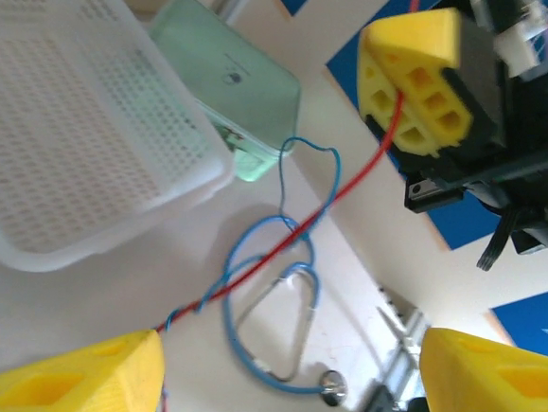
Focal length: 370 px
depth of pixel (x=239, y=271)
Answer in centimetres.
51.3 cm, roughly.
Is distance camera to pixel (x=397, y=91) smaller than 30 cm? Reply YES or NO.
YES
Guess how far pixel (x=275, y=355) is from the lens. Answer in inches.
That's 19.1 in.
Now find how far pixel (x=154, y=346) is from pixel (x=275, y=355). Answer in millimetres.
approx 427 mm
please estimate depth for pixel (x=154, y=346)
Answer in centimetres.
9.1 cm.
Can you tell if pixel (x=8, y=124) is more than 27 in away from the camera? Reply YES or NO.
NO
